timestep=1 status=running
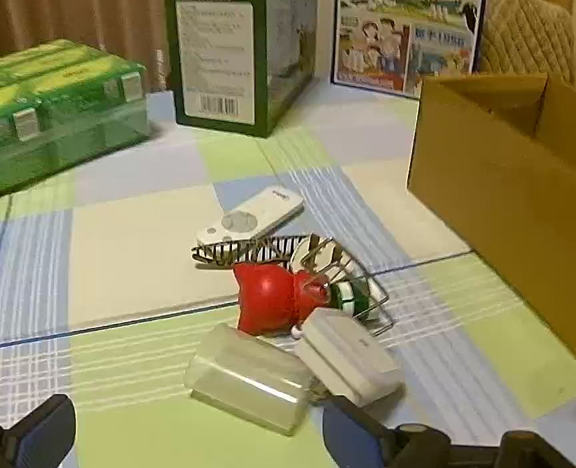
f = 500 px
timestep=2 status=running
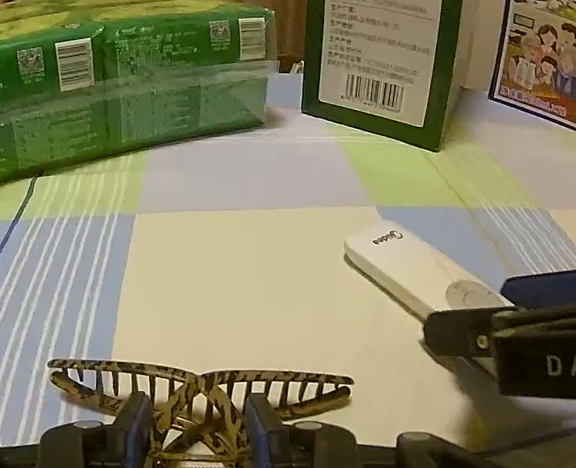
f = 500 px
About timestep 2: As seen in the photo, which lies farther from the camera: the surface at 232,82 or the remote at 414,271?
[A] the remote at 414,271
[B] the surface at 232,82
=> [B]
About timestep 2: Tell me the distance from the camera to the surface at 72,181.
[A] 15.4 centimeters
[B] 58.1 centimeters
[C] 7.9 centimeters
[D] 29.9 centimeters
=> [D]
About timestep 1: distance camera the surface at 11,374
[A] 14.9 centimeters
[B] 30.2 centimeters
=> [B]
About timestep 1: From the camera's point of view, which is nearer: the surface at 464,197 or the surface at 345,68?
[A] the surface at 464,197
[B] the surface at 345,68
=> [A]
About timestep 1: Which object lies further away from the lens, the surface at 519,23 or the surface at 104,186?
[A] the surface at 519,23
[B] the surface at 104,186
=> [A]
